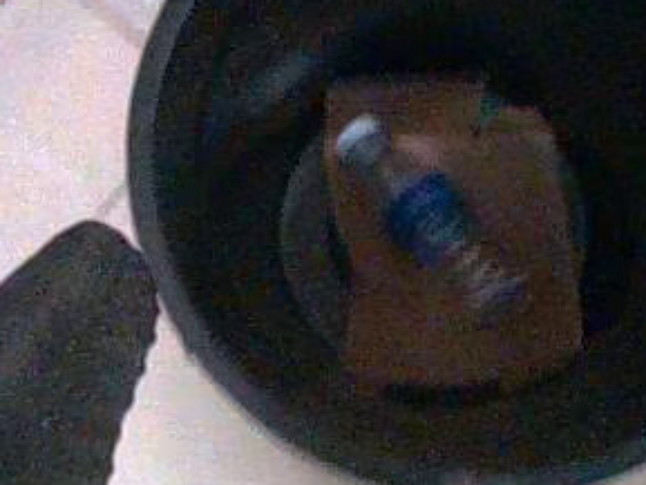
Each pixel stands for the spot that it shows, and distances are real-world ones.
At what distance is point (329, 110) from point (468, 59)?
0.301 ft

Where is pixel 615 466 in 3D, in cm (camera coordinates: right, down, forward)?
(10.3, 7.8, 31.6)

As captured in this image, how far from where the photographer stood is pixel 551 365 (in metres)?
0.533

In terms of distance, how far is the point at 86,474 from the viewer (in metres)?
0.087

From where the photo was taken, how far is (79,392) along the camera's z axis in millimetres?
82

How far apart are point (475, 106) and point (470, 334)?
0.143 meters

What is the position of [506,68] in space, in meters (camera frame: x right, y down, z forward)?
(0.111, -0.105, 0.539)

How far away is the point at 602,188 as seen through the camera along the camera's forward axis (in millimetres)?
524

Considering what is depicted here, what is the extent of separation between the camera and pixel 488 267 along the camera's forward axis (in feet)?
1.831

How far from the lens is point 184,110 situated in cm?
38.5

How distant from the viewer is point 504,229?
56.8 cm

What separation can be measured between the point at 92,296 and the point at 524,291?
494mm

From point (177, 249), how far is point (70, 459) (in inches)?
11.08

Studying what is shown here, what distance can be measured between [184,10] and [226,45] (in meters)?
0.063

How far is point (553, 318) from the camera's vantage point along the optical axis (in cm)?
54.8

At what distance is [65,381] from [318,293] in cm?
50.9

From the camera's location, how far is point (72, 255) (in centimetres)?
9.1

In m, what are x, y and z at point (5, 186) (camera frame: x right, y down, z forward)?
(-0.216, -0.038, 0.625)
